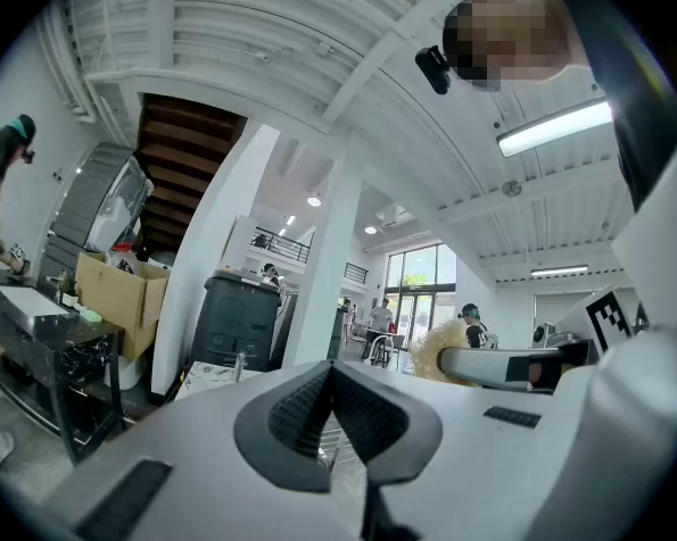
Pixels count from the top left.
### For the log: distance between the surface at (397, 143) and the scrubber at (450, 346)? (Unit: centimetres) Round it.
195 cm.

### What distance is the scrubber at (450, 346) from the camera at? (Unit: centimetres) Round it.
14 cm.

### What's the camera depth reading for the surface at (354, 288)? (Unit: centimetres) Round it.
671 cm.

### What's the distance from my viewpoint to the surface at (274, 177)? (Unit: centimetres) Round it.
491 cm.

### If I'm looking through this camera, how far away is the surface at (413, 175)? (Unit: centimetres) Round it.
182 cm.

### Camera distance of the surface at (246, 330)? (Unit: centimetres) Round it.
107 cm.

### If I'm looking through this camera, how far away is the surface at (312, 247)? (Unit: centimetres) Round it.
128 cm.

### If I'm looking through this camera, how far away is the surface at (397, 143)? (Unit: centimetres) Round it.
147 cm.

